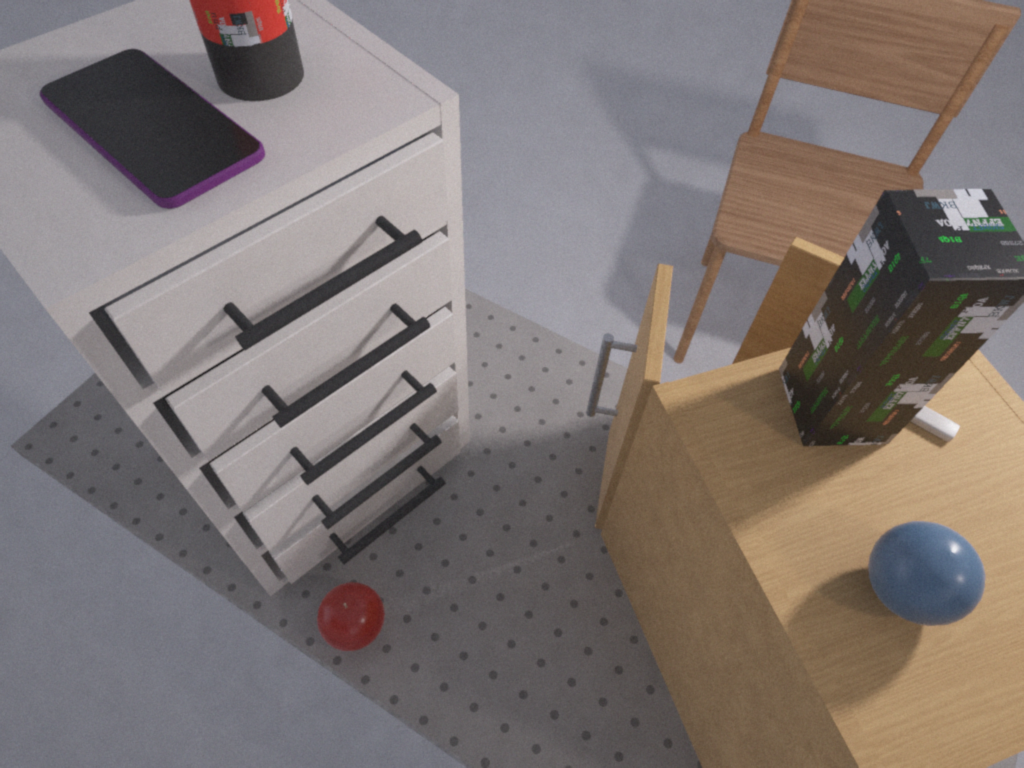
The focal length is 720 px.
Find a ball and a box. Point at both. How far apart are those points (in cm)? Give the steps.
Ball: at (926, 573), depth ≈ 44.7 cm
Box: at (903, 314), depth ≈ 42.9 cm
Gap across the image ≈ 16.0 cm
Depth gap = 44.7 - 42.9 = 1.8 cm
Straight-line distance = √(gap across the image² + depth gap²) = √(16.0² + 1.8²) = 16.1 cm
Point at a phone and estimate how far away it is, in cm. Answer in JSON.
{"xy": [152, 127], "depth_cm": 46.3}
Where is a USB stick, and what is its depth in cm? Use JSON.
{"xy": [936, 424], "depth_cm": 57.0}
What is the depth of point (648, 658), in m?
0.776
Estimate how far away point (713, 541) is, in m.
0.556
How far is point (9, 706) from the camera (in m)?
1.433
